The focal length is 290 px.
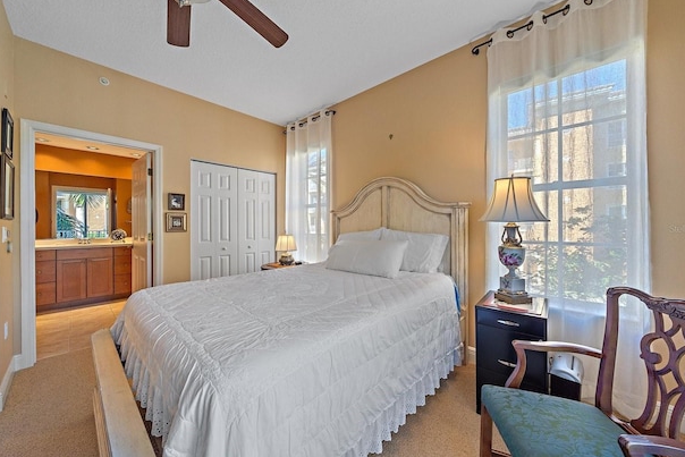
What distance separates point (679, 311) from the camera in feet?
3.35

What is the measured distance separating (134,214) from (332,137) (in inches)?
117

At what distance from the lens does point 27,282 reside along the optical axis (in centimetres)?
266

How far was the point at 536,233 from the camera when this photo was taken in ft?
7.10

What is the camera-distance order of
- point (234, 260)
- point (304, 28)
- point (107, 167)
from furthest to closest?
point (107, 167), point (234, 260), point (304, 28)

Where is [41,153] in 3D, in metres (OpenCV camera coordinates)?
(-4.76, -1.19, 4.64)

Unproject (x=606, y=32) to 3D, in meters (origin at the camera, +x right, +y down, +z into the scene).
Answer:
(1.75, -1.30, 1.84)

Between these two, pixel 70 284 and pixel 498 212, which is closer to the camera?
pixel 498 212

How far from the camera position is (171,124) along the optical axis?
141 inches

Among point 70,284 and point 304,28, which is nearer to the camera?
point 304,28

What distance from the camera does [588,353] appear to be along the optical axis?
1278mm

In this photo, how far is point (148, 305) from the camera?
5.63ft

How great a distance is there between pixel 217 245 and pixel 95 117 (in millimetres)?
1913

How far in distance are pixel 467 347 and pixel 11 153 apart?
4.27 metres

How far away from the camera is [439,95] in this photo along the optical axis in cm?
284

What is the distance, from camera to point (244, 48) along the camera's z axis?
2704mm

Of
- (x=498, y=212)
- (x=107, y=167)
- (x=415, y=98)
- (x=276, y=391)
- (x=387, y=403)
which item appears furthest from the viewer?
(x=107, y=167)

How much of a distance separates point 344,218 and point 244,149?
1932mm

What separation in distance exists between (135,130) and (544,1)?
4108mm

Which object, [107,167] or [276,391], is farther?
[107,167]

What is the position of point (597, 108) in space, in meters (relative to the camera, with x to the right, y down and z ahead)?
(1.73, -0.82, 1.89)

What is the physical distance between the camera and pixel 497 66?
2.36 m

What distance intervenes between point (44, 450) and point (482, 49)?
166 inches
